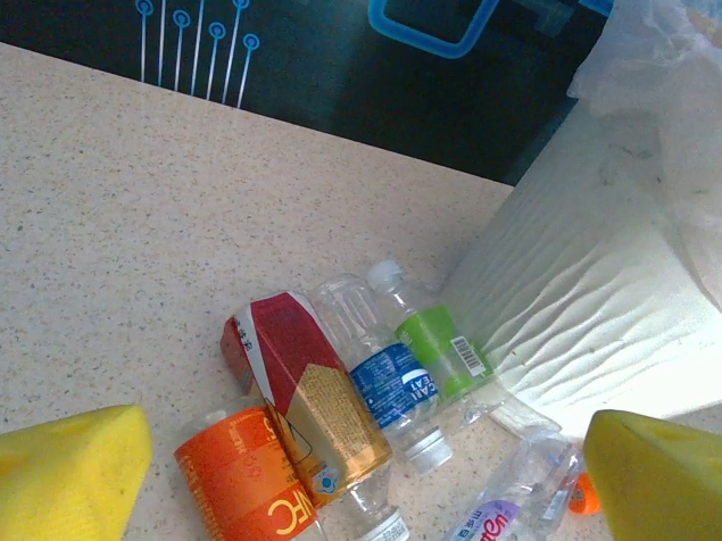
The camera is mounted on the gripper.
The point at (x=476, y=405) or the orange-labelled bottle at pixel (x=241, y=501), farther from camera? point at (x=476, y=405)
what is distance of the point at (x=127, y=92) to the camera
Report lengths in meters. 0.489
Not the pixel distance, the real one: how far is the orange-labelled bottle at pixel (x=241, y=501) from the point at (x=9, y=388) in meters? 0.173
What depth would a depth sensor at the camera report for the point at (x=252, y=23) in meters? 0.473
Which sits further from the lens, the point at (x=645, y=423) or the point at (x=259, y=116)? point at (x=259, y=116)
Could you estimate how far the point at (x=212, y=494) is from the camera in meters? 0.244
